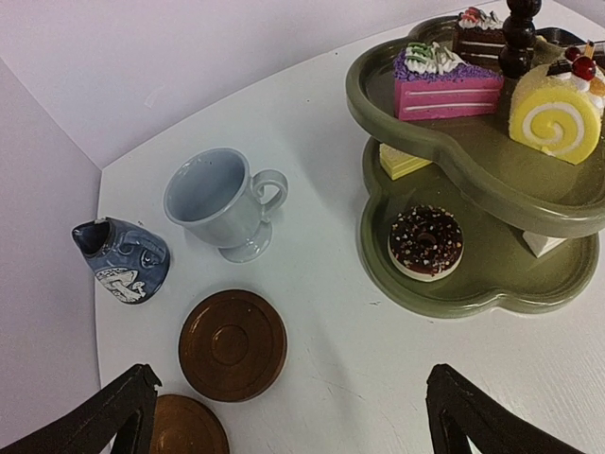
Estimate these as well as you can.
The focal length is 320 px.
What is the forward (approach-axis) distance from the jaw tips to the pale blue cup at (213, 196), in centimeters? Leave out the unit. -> 24.7
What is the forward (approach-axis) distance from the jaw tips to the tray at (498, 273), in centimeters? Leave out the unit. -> 14.0
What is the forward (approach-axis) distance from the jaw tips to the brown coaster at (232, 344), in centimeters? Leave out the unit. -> 14.5
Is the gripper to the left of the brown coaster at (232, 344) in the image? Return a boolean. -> false
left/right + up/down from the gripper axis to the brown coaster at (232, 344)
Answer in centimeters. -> 5.7 left / 13.7 down
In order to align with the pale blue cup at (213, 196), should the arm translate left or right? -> left
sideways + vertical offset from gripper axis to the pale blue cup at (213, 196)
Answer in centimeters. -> 8.4 left / 2.9 down
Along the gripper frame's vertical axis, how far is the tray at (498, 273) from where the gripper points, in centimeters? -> 5.8 down
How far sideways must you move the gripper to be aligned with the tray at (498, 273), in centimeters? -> 18.2 right
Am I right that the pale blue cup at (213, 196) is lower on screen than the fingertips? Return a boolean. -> false
